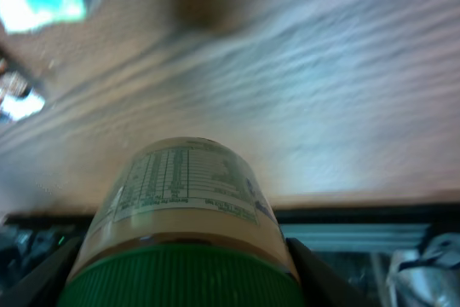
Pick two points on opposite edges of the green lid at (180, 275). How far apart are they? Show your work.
Physical span ≈ 5.3 cm
Edges: (78, 275), (287, 275)
Apparent span = 287 − 78 = 209 px
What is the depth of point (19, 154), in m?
0.279
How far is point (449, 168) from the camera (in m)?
0.191
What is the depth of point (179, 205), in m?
0.075
